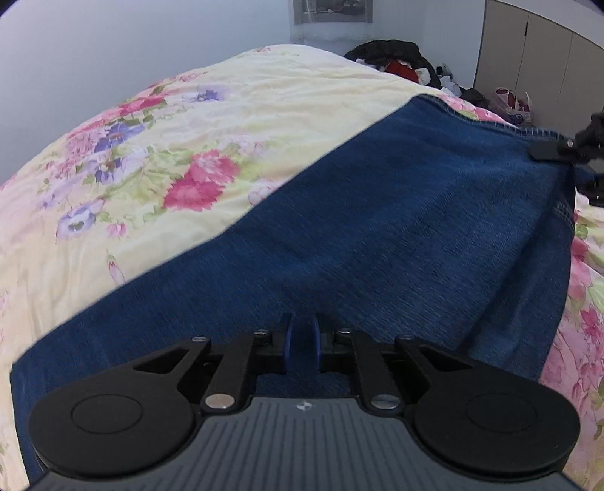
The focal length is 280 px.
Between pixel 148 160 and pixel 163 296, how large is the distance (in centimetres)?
21.4

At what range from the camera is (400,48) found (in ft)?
5.26

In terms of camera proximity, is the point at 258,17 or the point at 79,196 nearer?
the point at 79,196

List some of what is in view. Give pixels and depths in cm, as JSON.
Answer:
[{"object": "pants", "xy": [377, 241], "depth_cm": 18.1}, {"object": "floral quilt", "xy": [181, 159], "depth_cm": 30.0}]

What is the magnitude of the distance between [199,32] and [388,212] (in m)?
1.77

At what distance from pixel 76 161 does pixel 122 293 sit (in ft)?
1.22

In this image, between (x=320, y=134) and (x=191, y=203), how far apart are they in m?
0.17

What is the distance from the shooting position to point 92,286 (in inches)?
7.78

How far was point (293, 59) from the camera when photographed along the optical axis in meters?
0.54

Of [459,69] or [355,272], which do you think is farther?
[459,69]

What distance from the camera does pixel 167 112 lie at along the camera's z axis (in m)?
0.42

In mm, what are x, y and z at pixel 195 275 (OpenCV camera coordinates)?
(-78, 17, 195)

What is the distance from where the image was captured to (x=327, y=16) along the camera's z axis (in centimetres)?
157.2

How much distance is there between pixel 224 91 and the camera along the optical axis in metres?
0.46

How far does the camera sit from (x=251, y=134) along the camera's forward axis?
0.32 m

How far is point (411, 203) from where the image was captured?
0.20 metres

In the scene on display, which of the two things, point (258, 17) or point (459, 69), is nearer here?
point (258, 17)

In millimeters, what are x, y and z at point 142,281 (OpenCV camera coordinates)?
(-124, 22, 194)
